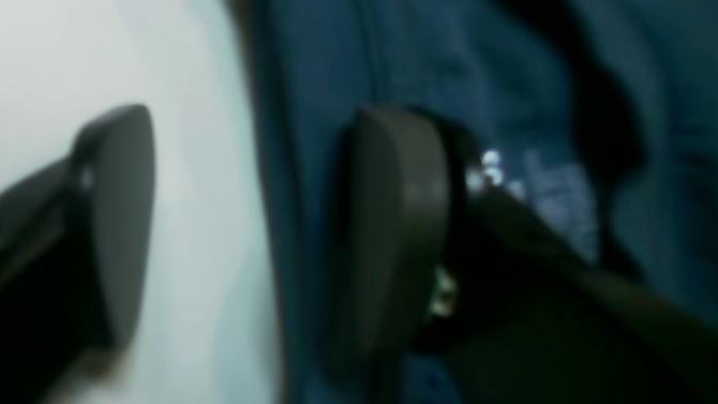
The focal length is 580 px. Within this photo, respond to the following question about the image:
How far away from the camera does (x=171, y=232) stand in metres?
0.13

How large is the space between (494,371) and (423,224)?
0.89 inches

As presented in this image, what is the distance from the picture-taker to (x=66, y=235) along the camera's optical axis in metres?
0.08

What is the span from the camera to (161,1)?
12.8 cm

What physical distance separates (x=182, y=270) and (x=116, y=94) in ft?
0.14

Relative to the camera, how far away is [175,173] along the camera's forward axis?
0.428 feet

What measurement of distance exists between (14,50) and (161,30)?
32 millimetres

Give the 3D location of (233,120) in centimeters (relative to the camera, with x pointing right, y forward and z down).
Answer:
(-3.0, 13.7, -2.0)

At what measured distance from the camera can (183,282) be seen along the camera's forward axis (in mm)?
131

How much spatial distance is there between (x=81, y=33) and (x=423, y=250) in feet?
0.29

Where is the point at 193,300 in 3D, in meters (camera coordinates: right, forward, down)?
(-0.039, 0.133, 0.023)

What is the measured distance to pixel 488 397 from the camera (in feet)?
0.29

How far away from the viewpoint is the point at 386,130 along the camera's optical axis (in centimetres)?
9.2

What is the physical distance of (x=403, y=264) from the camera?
0.09 meters

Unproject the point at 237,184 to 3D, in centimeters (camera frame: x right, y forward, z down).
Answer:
(-3.0, 13.8, -0.4)

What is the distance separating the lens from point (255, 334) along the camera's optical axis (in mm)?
141
